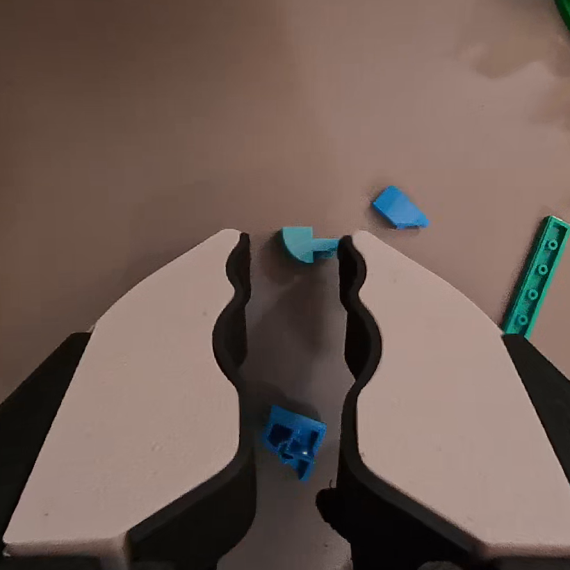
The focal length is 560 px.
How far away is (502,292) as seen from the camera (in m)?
0.16

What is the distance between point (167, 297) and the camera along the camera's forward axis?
10.4 centimetres

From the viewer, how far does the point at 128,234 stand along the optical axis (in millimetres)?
148

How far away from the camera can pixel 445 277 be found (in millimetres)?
161

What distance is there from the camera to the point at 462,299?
0.10 m

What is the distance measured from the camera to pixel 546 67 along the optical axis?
165 millimetres

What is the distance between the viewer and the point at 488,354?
9.0 centimetres
